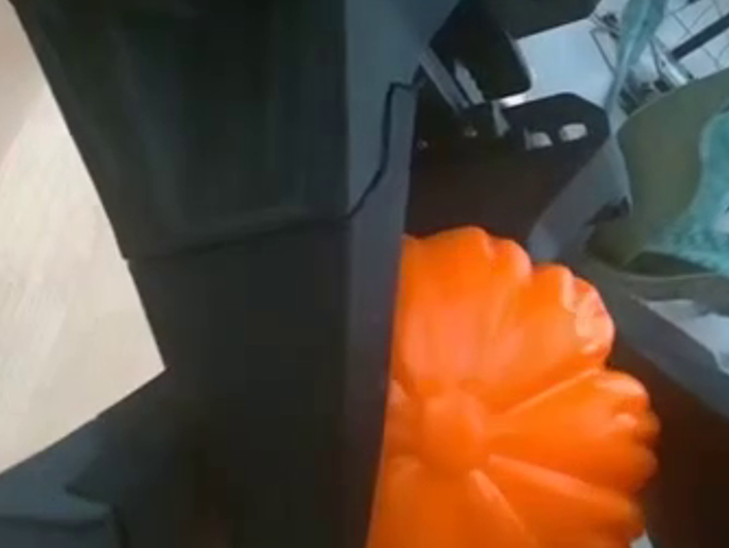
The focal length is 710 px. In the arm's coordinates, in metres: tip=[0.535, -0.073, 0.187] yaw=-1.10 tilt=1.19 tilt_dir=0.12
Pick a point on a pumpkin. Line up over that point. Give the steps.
Pumpkin: pixel (520, 426)
Where the gripper would land: (414, 360)
Gap right in the image: about -0.004 m
Gap up in the image: about -0.019 m
Image right, in the arm's axes = (cos(yaw), sin(yaw)) = (cos(-1.10), sin(-1.10)) = (0.454, -0.891)
Image up, in the arm's axes = (-sin(yaw), cos(yaw)) = (0.891, 0.454)
Move = gap right * image right + gap up * image up = -0.004 * (0.454, -0.891) + (-0.019) * (0.891, 0.454) = (-0.019, -0.005) m
Target = tip + move = (0.535, -0.073) + (-0.019, -0.005) = (0.516, -0.078) m
Distance to move = sqrt((-0.019)^2 + (-0.005)^2) = 0.01965 m
Lined up before the move (within 0.02 m)? 0.01965 < 0.02, so yes
